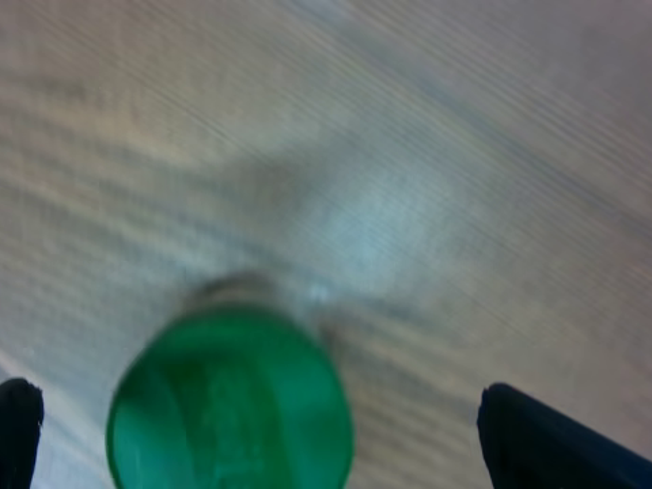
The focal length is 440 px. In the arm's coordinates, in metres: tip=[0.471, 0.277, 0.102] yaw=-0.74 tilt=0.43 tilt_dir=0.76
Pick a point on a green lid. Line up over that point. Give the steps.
Green lid: at (228, 420)
Going straight down, the gripper lands at: (266, 378)
Error right in the picture ≈ -0.009 m
Error up in the picture ≈ -0.011 m
Picture right, in the arm's axes = (cos(yaw), sin(yaw)) = (cos(-0.74), sin(-0.74)) = (0.738, -0.674)
Picture up, in the arm's axes = (-sin(yaw), cos(yaw)) = (0.674, 0.738)
Move = error right × picture right + error up × picture up = -0.009 × (0.738, -0.674) + (-0.011) × (0.674, 0.738) = (-0.014, -0.002) m
Goal = tip + move = (0.471, 0.277) + (-0.014, -0.002) = (0.457, 0.275) m
Length of the move = √((-0.014)² + (-0.002)²) = 0.014 m
Already lined up (within 0.02 m)? 0.014 < 0.02, so yes
